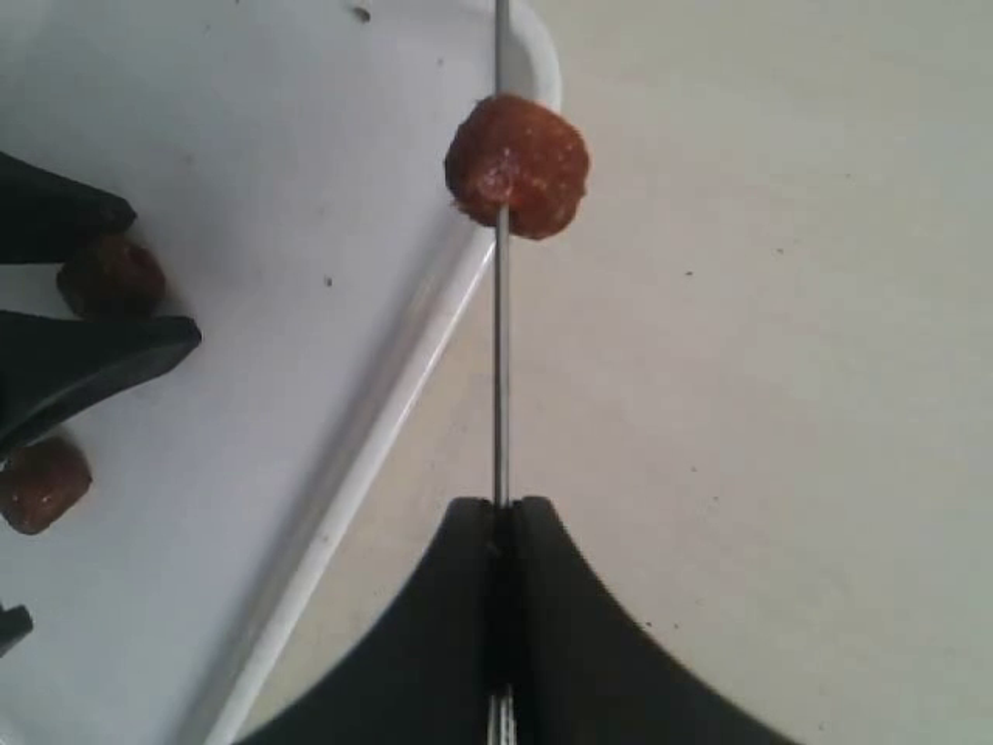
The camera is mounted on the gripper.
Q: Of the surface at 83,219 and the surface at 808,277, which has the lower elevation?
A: the surface at 808,277
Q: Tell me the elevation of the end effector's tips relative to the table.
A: around 8 cm
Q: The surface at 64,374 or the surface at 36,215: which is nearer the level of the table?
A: the surface at 36,215
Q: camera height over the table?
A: around 19 cm
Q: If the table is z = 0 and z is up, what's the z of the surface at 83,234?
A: around 2 cm
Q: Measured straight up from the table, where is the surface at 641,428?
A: around 0 cm
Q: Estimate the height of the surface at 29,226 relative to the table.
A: around 3 cm
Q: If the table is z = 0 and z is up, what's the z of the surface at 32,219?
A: around 3 cm
